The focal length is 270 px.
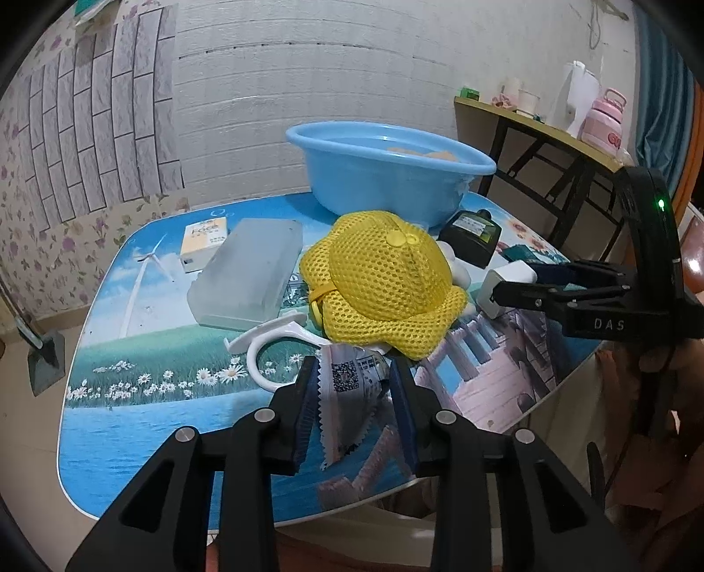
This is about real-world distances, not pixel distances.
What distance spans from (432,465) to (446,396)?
95 mm

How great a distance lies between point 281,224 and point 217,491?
0.677 ft

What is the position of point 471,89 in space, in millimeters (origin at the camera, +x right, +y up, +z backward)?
(428, 743, -697)

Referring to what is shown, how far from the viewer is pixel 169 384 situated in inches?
5.33

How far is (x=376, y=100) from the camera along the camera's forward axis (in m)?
0.669

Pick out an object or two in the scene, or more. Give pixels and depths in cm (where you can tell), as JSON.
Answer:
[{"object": "yellow mesh hat", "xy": [383, 282]}, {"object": "silver sachet", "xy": [348, 396], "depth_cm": 11.0}]

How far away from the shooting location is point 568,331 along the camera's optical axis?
0.390 feet

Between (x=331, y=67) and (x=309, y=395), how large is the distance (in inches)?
32.09

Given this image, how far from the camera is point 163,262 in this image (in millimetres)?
226

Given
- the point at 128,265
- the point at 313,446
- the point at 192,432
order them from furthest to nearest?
the point at 128,265, the point at 313,446, the point at 192,432

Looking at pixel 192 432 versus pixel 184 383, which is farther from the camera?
pixel 184 383

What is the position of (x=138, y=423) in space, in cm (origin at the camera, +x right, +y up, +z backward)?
(-13.1, -7.9, -11.1)

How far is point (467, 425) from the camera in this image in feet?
0.227

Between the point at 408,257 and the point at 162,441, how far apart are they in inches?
7.11

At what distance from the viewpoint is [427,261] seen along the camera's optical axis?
0.508 ft

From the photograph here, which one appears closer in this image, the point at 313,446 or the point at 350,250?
the point at 313,446

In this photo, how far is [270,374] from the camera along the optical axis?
6.00 inches

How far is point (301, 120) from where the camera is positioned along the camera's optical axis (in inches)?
25.50
